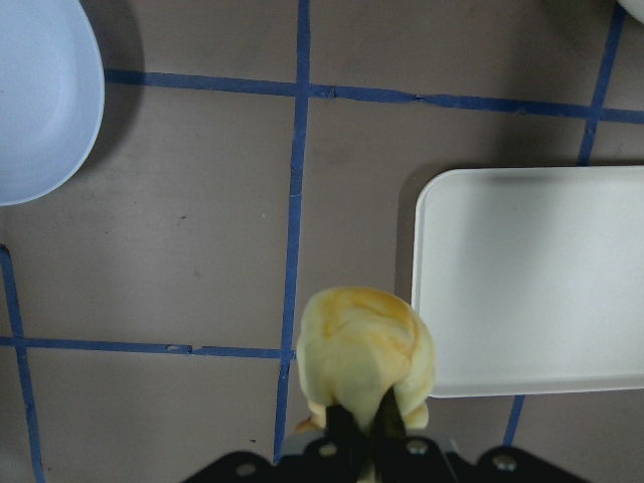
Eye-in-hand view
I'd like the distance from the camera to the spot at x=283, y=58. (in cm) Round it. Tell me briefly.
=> From where the picture was taken, the spot at x=283, y=58 is about 36 cm away.
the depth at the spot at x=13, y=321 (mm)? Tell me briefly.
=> Looking through the camera, the spot at x=13, y=321 is about 420 mm away.
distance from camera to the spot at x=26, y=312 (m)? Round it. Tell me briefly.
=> The spot at x=26, y=312 is at a depth of 0.42 m.
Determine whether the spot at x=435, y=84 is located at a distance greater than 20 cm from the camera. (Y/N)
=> Y
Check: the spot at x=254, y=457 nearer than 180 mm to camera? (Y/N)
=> Y
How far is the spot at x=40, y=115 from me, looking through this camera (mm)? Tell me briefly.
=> The camera is separated from the spot at x=40, y=115 by 358 mm.
